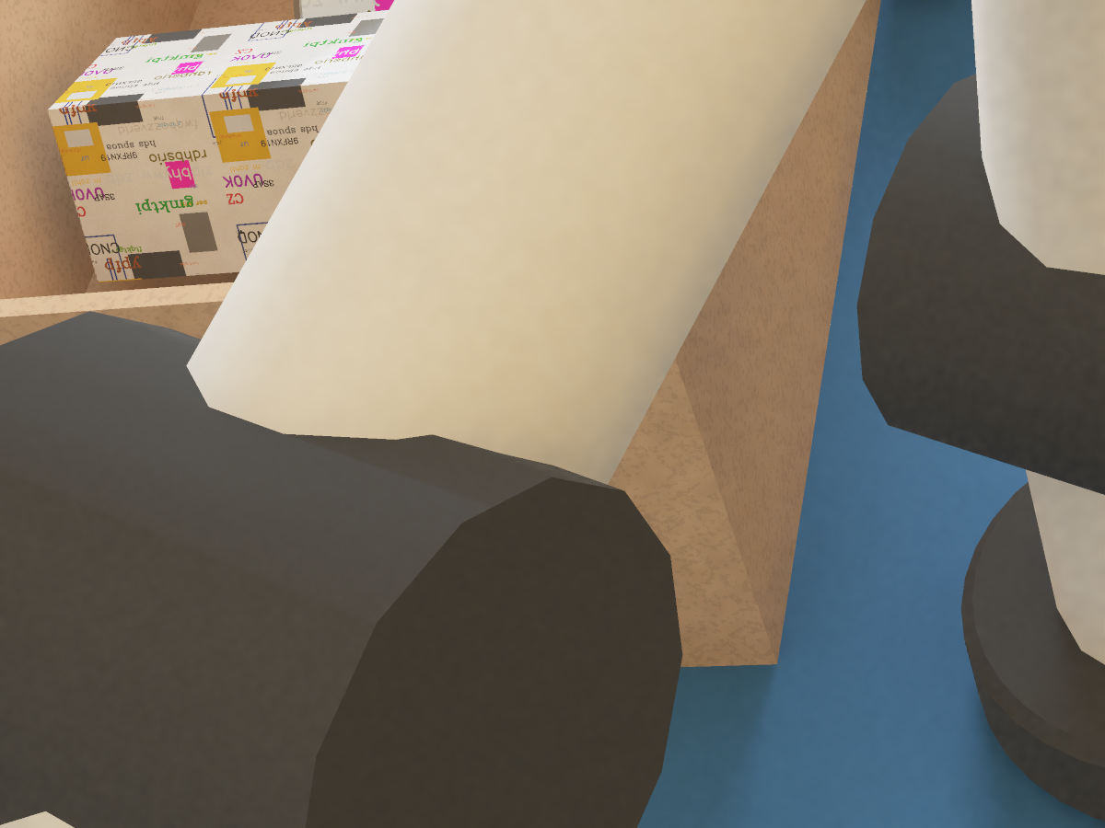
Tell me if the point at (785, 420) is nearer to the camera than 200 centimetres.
Yep.
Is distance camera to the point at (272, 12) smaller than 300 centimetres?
Yep.
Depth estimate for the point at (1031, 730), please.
84.6 centimetres.
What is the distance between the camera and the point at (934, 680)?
90.9 centimetres.
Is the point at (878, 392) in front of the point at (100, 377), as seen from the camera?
Nope.
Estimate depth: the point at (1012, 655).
86.2 centimetres.
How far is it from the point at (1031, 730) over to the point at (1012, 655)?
2.6 centimetres.
